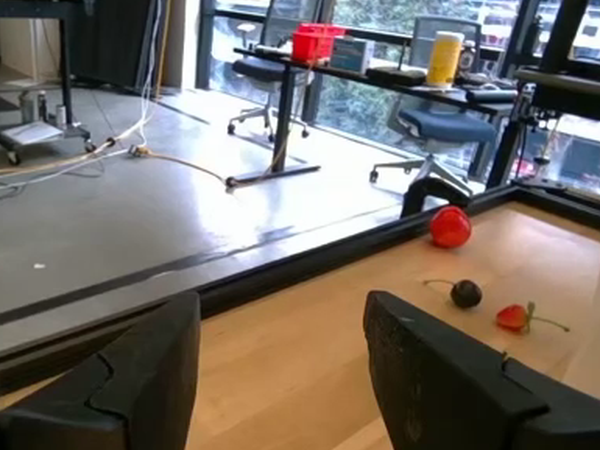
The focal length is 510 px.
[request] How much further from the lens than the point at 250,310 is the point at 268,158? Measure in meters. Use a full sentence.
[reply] The range offset of the point at 268,158 beyond the point at 250,310 is 2.65 meters.
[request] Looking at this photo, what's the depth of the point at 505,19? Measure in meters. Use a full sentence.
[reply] The point at 505,19 has a depth from the camera of 2.93 meters.
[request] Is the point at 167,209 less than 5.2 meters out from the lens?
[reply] yes
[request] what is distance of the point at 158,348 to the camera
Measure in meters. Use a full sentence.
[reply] As far as I can tell, the point at 158,348 is 0.08 meters from the camera.
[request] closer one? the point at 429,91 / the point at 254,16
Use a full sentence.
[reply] Of the point at 429,91 and the point at 254,16, the shallower in depth is the point at 429,91.
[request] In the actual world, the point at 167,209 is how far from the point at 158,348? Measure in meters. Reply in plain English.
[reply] Straight-line distance, the point at 167,209 to the point at 158,348: 2.24 meters.
